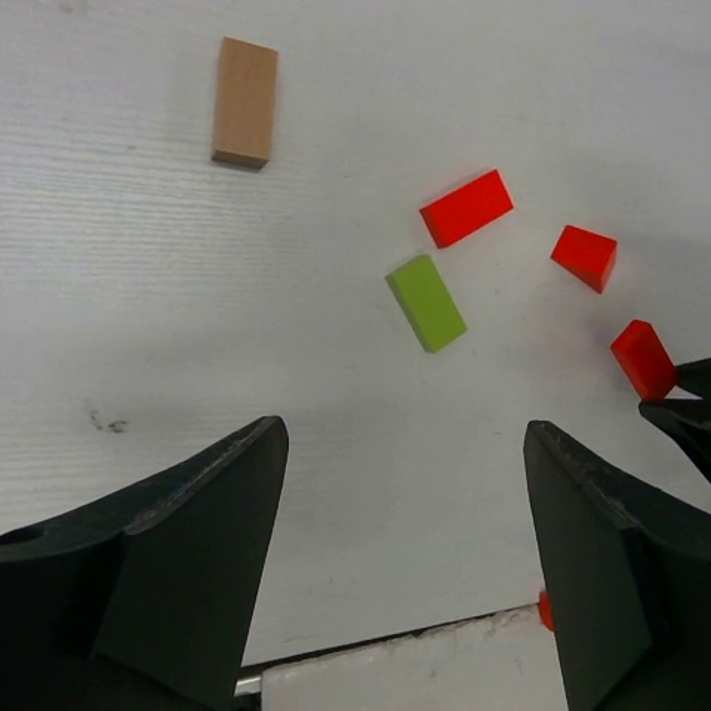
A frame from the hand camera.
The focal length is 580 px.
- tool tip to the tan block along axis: 17.3 centimeters
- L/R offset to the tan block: left by 7.8 centimeters
